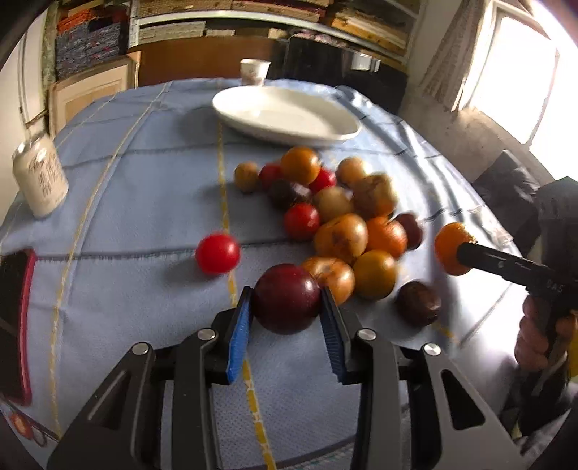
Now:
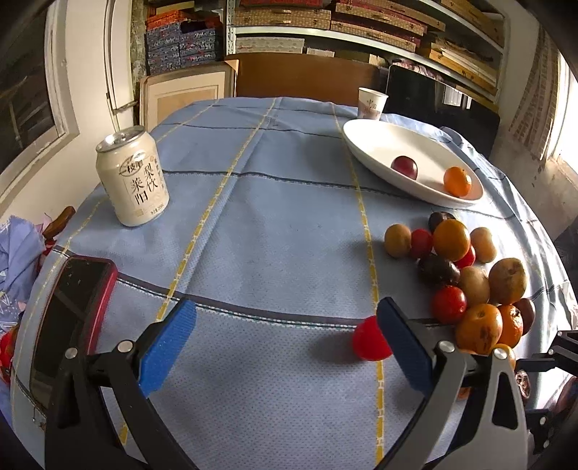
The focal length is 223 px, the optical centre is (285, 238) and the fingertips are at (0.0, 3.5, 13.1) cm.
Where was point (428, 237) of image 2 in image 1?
[276, 168]
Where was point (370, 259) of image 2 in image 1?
[223, 197]
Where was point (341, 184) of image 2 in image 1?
[206, 144]
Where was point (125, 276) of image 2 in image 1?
[41, 255]
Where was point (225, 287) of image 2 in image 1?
[106, 241]
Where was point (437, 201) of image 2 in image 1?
[300, 143]
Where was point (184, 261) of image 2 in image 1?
[79, 230]
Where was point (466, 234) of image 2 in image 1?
[314, 159]
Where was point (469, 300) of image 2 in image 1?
[324, 215]
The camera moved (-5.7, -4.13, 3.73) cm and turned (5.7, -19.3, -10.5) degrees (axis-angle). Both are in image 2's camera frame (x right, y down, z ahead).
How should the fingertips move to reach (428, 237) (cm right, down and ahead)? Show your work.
In image 1: (276, 168)
Lens distortion: too large to triangulate
Estimated depth ≈ 17.4 cm
Right of the camera ≈ 13.1 cm
Down from the camera ≈ -0.1 cm
Offset = (right, down, depth) − fingertips = (13.1, -0.1, 17.4) − (0.0, 3.5, 13.1) = (13.1, -3.6, 4.3) cm
Is that point where the fingertips would close? no
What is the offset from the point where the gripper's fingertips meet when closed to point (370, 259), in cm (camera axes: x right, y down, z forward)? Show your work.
In image 1: (223, 197)
Lens distortion: too large to triangulate
Estimated depth ≈ 18.6 cm
Right of the camera ≈ 7.5 cm
Down from the camera ≈ 1.9 cm
Offset = (right, down, depth) − fingertips = (7.5, 1.9, 18.6) − (0.0, 3.5, 13.1) = (7.5, -1.6, 5.5) cm
Is that point where the fingertips would close? no
